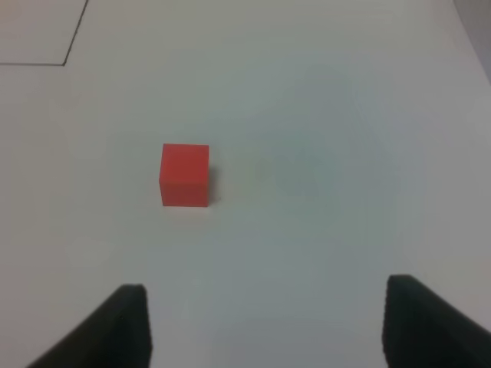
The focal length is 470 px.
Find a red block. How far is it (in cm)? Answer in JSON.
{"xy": [182, 179], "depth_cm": 38.4}
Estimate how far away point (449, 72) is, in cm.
55.7
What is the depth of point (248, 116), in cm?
48.9
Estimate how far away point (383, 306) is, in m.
0.368
